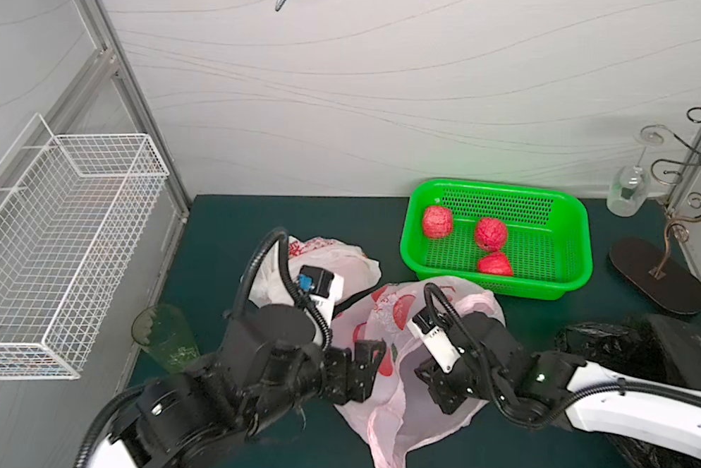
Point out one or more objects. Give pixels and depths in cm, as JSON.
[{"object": "clear glass bottle", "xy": [628, 192], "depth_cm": 97.8}, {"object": "white wire basket", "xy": [72, 212], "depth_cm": 77.9}]
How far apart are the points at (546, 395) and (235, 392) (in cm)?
33.5
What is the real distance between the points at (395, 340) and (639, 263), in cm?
58.6
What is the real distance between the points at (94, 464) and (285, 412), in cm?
16.5
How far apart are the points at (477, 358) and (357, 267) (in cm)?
46.2
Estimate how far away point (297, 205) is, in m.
1.210
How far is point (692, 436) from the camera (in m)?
0.475
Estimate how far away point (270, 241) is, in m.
0.444
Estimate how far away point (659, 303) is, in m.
1.035
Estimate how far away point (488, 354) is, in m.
0.612
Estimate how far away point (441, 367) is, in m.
0.720
